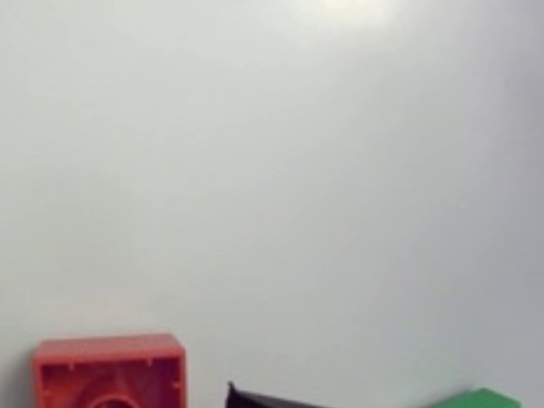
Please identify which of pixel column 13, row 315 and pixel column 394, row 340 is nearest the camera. Pixel column 13, row 315
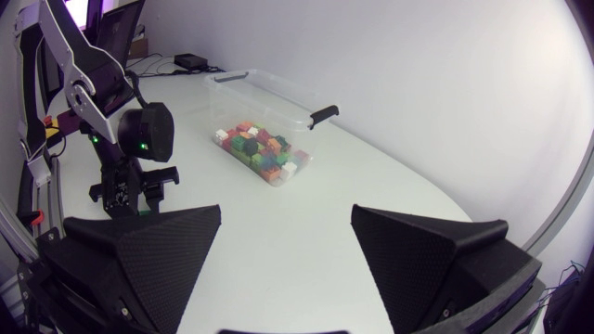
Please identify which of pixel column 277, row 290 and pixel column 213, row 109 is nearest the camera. Pixel column 277, row 290
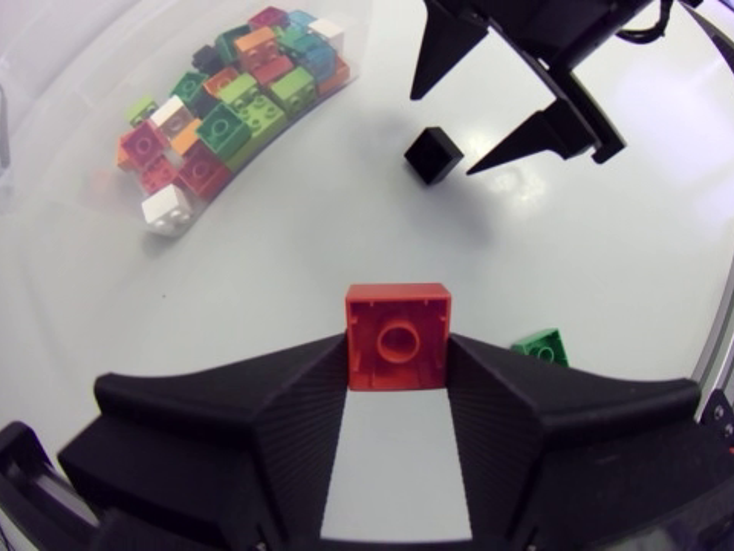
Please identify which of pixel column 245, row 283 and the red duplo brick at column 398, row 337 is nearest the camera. The red duplo brick at column 398, row 337
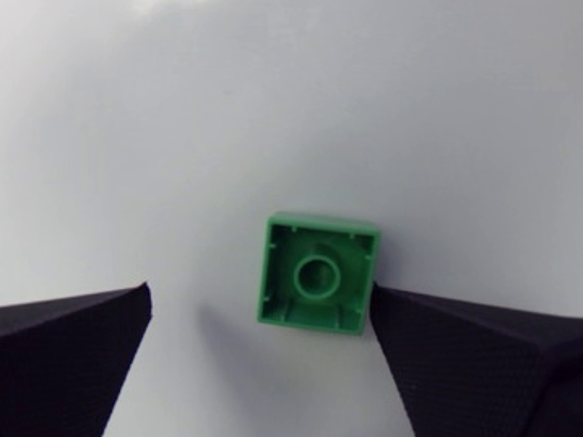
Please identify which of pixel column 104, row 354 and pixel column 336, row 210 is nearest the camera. Pixel column 104, row 354
